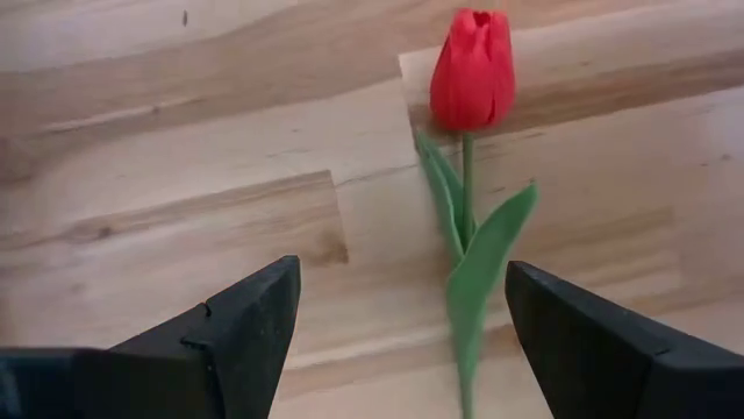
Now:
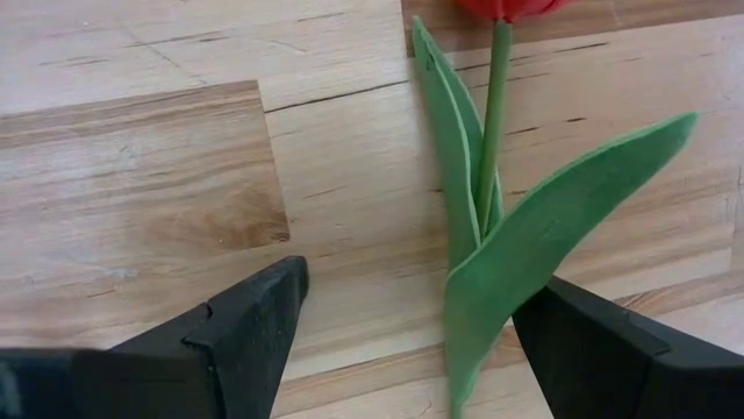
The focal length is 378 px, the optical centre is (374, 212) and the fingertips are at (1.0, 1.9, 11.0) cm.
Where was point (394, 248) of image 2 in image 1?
[416, 266]
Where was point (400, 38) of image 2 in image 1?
[411, 140]
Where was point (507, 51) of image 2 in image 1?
[472, 146]
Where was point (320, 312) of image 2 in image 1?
[366, 310]
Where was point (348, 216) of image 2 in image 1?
[385, 246]
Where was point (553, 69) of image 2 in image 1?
[510, 151]
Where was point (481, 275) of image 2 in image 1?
[465, 279]
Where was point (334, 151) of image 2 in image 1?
[375, 207]
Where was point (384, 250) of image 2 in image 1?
[409, 268]
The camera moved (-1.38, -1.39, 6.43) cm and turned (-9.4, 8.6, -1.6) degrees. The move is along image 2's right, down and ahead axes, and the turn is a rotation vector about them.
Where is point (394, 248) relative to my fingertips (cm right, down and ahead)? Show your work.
Same point in image 1: (416, 266)
Lens distortion: small
Corrected for the turn = (416, 266) rotated by (9.4, -8.6, 1.6) degrees = (358, 204)
Shift in y = 204 - 248 = -44 px
Pixels from centre = 204 - 212 = -8 px
Depth = (focal length * move down - pixels from centre * move ahead) / shift = (378 * (-1.39) - (-8) * 6.43) / (-44) = (-525.42 - (-51.44)) / (-44) = -473.98 / (-44) = 10.8 cm
Right of the camera = (x - centre x) * depth / focal length = (394 - 374) * 10.8 / 378 = 0.6 cm
Down from the camera = (y - centre y) * depth / focal length = (248 - 212) * 10.8 / 378 = 1.0 cm
From the fingertips = (right, down, depth) - fingertips = (0.6, 1.0, 10.8) - (1.0, 1.9, 11.0) = (-0.4, -0.9, -0.2) cm
Would the fingertips close on that exact spot? yes
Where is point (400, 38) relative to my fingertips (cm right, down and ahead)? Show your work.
Same point in image 1: (411, 140)
Lens distortion: small
Corrected for the turn = (411, 140) rotated by (9.4, -8.6, 1.6) degrees = (357, 74)
Shift in x = 357 - 400 = -43 px
Pixels from centre = 357 - 374 = -17 px
Depth = (focal length * move right - pixels from centre * move ahead) / shift = (378 * (-1.38) - (-17) * 6.43) / (-43) = (-521.64 - (-109.31)) / (-43) = -412.33 / (-43) = 9.6 cm
Right of the camera = (x - centre x) * depth / focal length = (400 - 374) * 9.6 / 378 = 0.7 cm
Down from the camera = (y - centre y) * depth / focal length = (38 - 212) * 9.6 / 378 = -4.4 cm
From the fingertips = (right, down, depth) - fingertips = (0.7, -4.4, 9.6) - (1.0, 1.9, 11.0) = (-0.3, -6.3, -1.4) cm
Would the fingertips close on that exact spot? no
